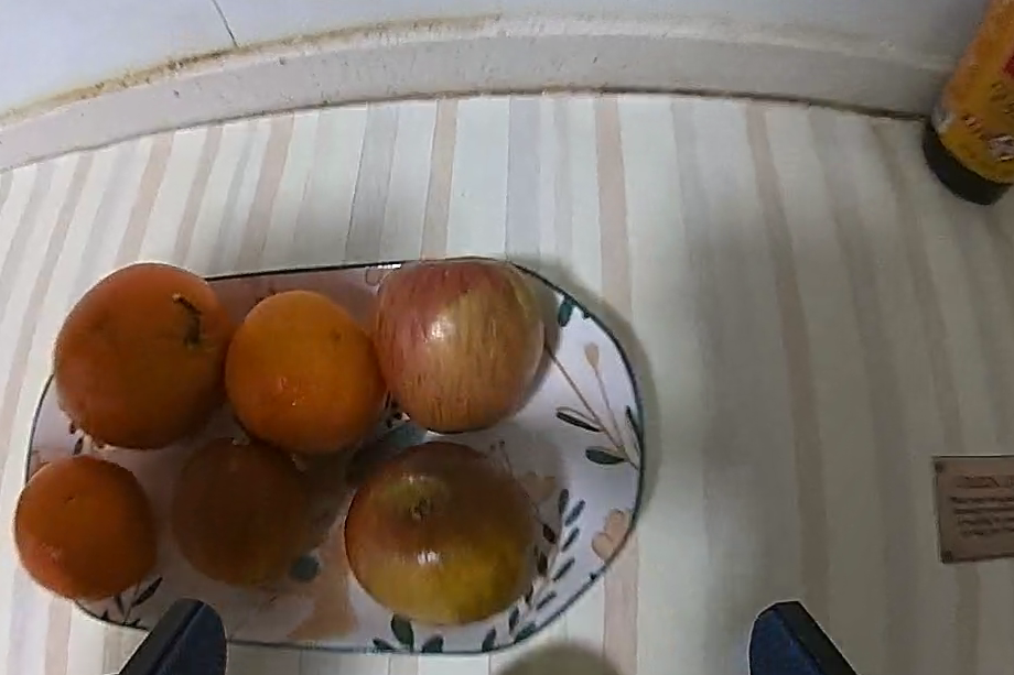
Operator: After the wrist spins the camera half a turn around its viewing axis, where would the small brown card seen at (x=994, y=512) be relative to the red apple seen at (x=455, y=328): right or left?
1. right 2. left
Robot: 2. left
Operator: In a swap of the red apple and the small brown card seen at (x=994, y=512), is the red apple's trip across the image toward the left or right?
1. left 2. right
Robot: 2. right
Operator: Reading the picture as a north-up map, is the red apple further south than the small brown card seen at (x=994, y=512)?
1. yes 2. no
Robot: 2. no
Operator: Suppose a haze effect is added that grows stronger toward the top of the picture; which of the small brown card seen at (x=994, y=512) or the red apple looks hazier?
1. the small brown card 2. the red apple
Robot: 2. the red apple
